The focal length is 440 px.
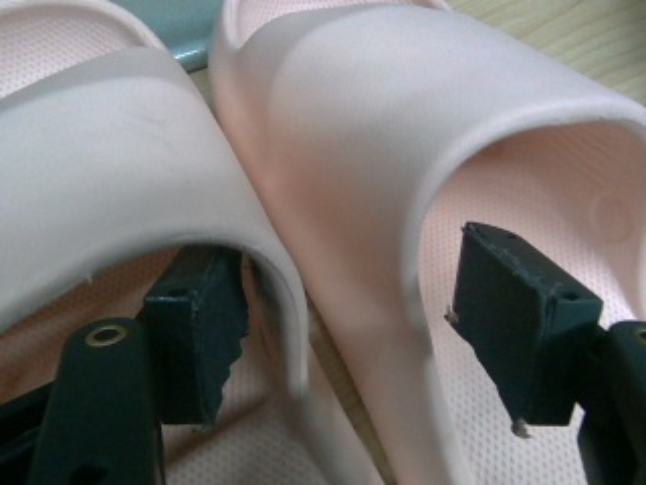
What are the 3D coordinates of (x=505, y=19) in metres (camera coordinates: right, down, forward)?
(0.092, -0.113, 0.223)

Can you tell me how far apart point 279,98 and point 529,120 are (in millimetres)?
72

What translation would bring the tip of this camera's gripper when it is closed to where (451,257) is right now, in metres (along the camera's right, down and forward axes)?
(0.040, -0.002, 0.048)

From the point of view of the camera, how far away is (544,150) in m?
0.142

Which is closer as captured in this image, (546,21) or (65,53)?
(65,53)

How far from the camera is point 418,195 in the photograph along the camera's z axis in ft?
0.295

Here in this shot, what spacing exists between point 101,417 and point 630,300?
149 mm

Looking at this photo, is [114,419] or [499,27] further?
[499,27]

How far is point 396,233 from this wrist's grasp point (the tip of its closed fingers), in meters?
0.022

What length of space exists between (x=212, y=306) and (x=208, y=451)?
6.3 cm

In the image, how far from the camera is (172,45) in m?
0.181

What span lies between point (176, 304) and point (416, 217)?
0.051 metres

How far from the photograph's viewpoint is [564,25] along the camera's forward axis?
228mm

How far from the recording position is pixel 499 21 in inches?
8.72

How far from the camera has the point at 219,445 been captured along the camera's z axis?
4.84 inches

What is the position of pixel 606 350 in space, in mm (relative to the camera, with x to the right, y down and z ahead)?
(45, 17, 71)

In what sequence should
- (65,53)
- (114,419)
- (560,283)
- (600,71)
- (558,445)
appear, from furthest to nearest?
1. (600,71)
2. (65,53)
3. (558,445)
4. (560,283)
5. (114,419)

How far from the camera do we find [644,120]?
99mm

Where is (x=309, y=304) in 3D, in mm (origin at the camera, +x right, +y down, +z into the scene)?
(-5, 21, 151)

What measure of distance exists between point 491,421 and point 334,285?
66mm

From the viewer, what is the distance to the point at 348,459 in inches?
5.16

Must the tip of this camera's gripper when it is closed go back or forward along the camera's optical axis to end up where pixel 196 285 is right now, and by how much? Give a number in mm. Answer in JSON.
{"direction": "back", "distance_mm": 42}

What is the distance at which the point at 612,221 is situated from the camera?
133 mm

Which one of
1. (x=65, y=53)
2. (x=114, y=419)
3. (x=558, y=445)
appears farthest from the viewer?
(x=65, y=53)

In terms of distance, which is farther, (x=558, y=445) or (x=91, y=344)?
(x=558, y=445)

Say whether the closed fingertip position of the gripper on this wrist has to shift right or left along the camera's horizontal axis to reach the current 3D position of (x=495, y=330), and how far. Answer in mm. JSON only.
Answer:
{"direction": "right", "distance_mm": 28}

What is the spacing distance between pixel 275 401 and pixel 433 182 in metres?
0.083
